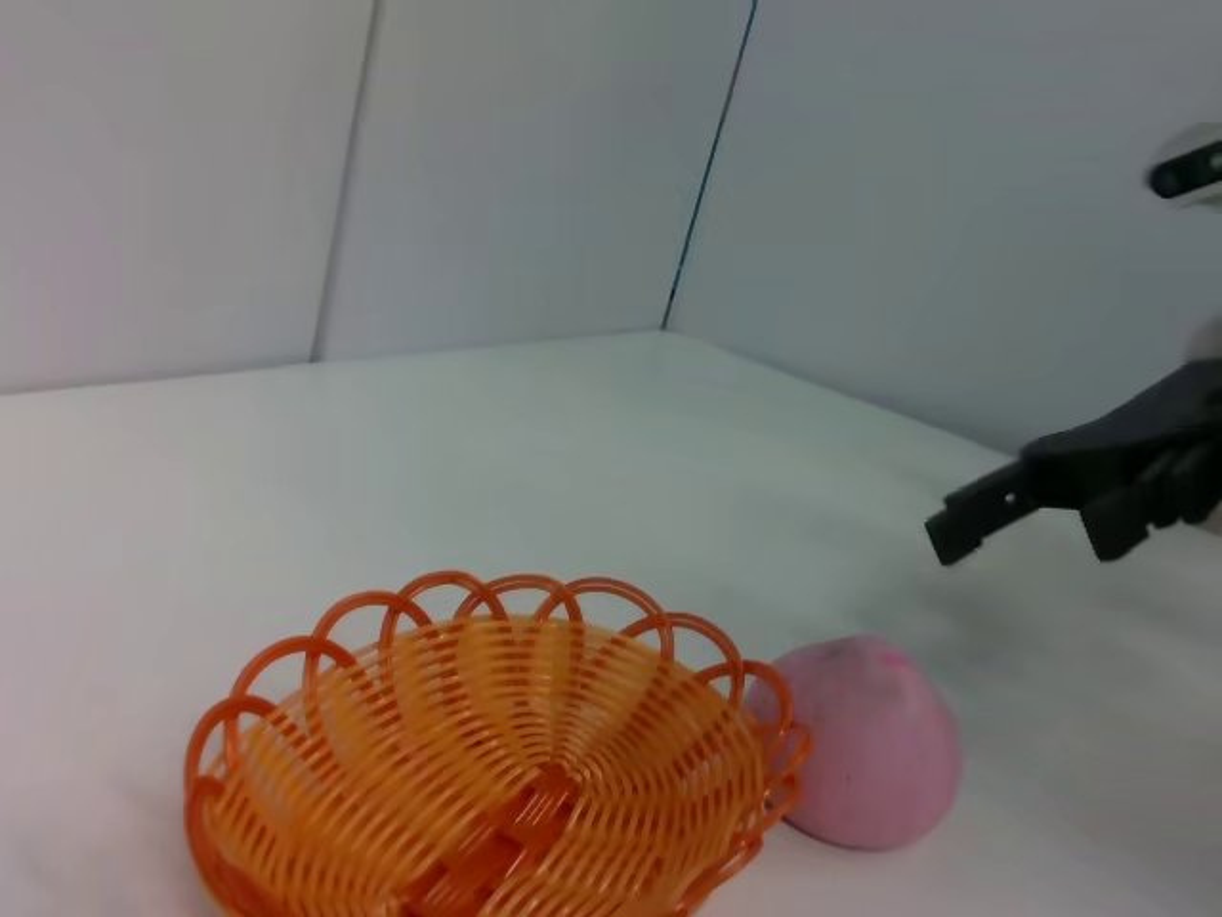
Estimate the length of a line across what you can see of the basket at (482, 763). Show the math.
True size ≈ 14.2 cm
Edges: (189, 745), (808, 745)
Size in pixels = 808 - 189 = 619 px
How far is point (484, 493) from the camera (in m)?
0.497
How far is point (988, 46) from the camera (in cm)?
74.8
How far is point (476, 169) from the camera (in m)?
0.642
